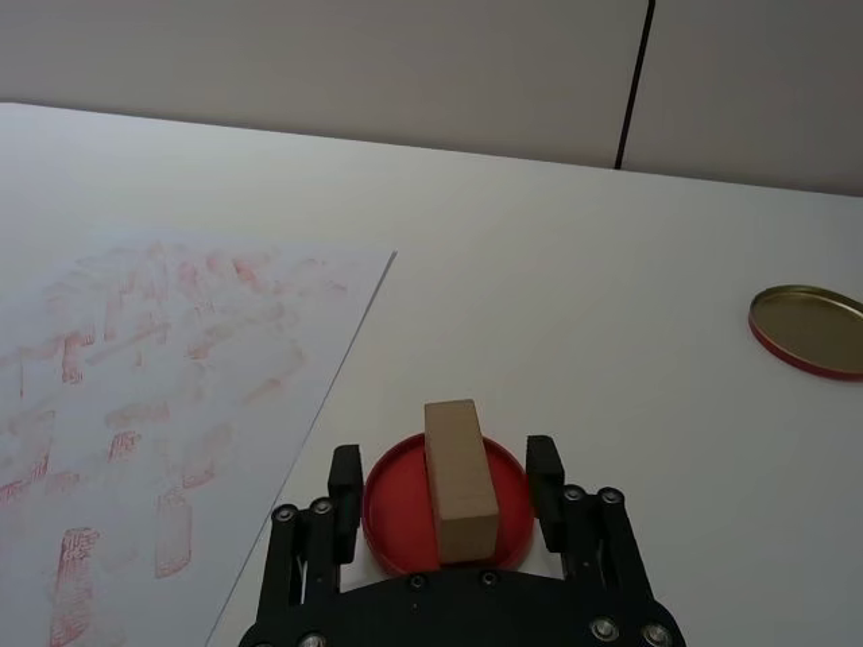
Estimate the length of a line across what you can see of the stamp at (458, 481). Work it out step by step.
True span ~ 1.9 cm
Edge pixels: (429, 486), (491, 477)
Apparent span = sqrt((491 - 429)**2 + (486 - 477)**2) = 63 px
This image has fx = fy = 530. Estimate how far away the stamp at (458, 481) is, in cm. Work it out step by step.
Distance = focal length * true span / apparent span = 530 * 1.9 / 63 = 16.0 cm
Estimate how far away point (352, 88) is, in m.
0.429
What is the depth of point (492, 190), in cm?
38.1
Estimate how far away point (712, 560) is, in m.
0.190
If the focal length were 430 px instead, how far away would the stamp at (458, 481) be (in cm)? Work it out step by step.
Distance = focal length * true span / apparent span = 430 * 1.9 / 63 = 13.0 cm
